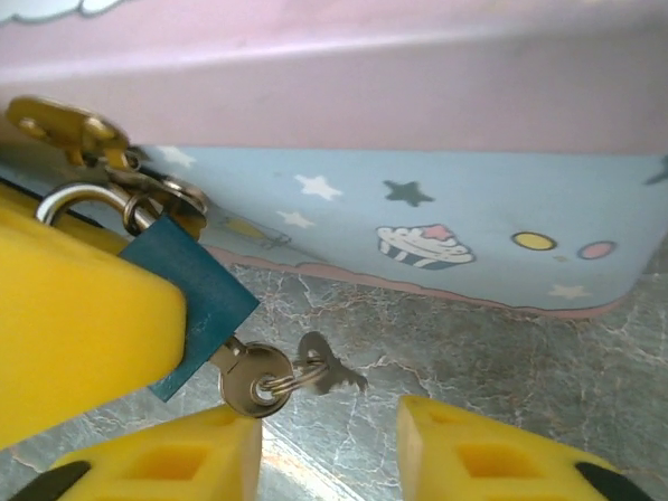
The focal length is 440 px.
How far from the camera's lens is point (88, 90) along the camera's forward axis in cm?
6.0

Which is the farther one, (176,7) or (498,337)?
(498,337)

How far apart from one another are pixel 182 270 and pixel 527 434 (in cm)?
6.5

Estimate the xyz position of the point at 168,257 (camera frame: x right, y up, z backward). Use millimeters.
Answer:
(-30, -1, -78)

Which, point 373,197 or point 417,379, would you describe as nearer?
point 373,197

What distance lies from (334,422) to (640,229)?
111 millimetres

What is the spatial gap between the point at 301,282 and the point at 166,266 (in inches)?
3.24

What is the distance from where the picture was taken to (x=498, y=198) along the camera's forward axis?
63mm

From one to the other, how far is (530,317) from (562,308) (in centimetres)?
1.7

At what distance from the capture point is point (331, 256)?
10.7 cm

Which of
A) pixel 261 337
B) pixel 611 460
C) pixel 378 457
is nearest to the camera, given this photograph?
pixel 611 460

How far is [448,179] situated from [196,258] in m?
0.046

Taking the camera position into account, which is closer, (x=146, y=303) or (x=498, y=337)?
(x=146, y=303)

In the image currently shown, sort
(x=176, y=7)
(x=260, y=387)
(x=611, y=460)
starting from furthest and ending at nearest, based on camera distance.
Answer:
(x=611, y=460) → (x=260, y=387) → (x=176, y=7)

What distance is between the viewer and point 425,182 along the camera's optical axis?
63mm

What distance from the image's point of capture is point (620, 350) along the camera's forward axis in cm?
11.6

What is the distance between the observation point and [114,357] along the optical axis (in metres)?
0.066

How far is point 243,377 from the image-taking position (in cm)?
8.0

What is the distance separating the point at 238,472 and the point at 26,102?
69mm

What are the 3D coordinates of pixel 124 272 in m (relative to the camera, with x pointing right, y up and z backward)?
(-0.032, -0.003, -0.067)

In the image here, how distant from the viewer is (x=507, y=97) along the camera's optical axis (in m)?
0.044

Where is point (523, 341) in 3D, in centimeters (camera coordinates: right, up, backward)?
(5.4, -2.6, -12.6)

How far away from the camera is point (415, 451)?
3.02 inches
